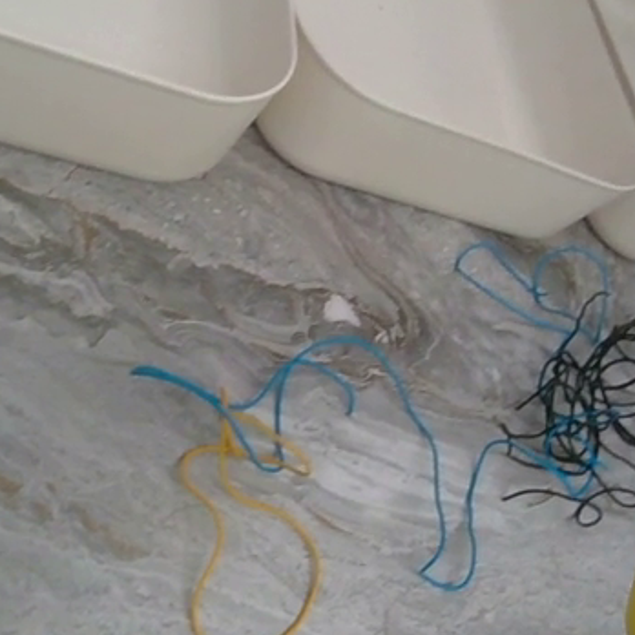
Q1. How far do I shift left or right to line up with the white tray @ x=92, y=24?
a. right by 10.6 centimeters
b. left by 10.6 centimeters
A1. b

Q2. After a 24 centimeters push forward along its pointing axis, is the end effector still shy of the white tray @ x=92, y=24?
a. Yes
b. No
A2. a

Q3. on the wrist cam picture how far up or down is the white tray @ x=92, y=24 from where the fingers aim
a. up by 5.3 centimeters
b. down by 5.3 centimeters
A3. a

